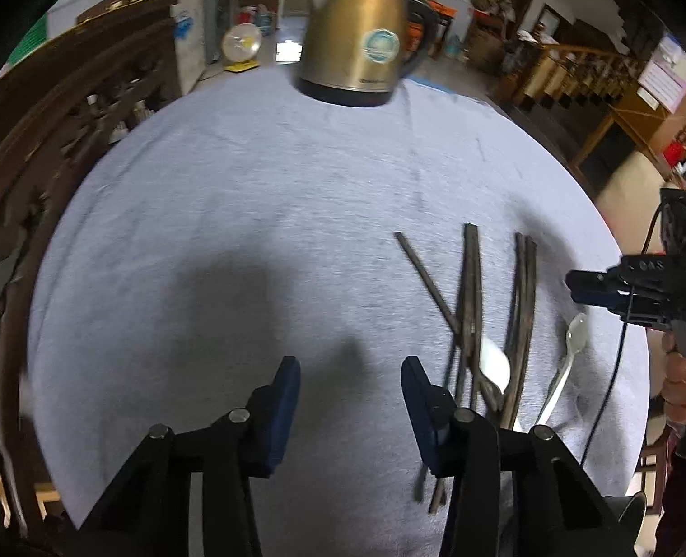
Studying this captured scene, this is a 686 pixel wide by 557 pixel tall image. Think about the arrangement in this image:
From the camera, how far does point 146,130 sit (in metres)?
0.23

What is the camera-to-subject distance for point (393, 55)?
0.845 feet

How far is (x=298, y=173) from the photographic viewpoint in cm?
21.6

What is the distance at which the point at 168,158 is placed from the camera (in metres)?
0.21

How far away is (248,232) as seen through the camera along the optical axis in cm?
18.1

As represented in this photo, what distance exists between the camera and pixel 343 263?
0.592 feet

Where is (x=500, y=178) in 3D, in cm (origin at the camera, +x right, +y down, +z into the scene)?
(18.3, -12.0, 27.4)

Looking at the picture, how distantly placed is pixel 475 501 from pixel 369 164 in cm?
24.8

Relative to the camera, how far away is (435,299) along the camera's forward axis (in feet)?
0.59

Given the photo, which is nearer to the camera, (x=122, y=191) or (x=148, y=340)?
(x=148, y=340)

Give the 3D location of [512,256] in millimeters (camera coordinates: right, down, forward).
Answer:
(150, -22, 214)

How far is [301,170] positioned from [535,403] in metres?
0.26

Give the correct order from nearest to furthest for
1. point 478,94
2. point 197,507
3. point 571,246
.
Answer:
point 197,507 < point 571,246 < point 478,94

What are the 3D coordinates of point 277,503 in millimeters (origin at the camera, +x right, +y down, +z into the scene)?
(-34, 116, 105)

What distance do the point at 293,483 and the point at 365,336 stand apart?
0.09 metres

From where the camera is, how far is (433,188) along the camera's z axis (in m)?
0.23

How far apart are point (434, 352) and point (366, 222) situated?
0.10 m

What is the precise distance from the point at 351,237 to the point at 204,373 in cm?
12.9

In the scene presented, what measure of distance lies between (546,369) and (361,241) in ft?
0.57

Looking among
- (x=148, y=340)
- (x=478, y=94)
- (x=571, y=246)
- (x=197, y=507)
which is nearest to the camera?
(x=197, y=507)

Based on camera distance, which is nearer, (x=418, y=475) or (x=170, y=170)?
(x=418, y=475)

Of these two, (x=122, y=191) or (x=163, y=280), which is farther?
(x=122, y=191)

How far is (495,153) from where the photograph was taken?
305 millimetres
